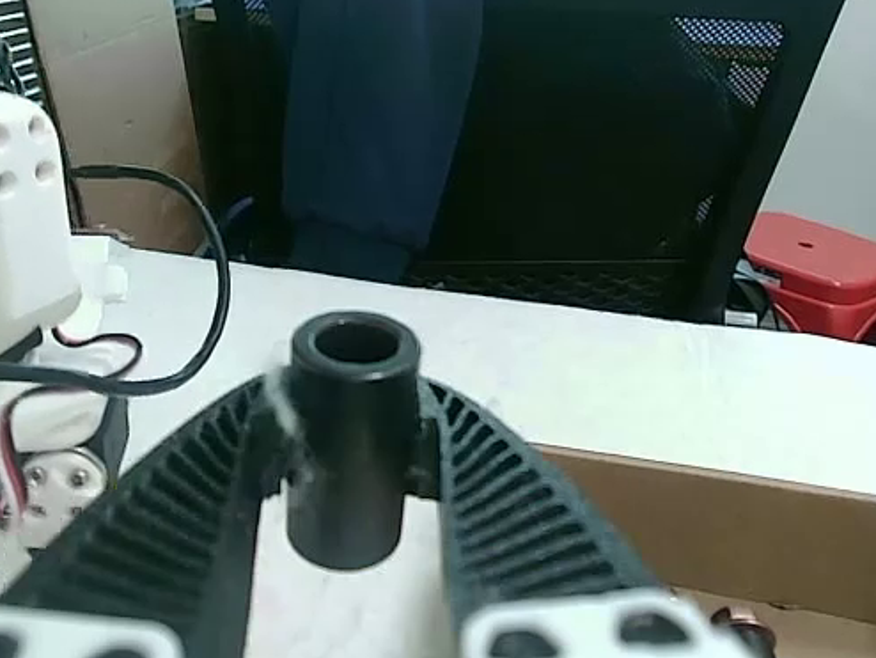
Width of the black sleeve at (353,449) please. Use m. A rough figure will do.
0.02 metres
Measure longest side of the black sleeve at (353,449). Use m. A rough figure will do.
0.04 metres
the black sleeve at (353,449) or the dark garment at (373,84) nearer to camera
The black sleeve
how far between the black sleeve at (353,449) and the dark garment at (373,84)
Use m. A rough figure will do.
0.52 metres
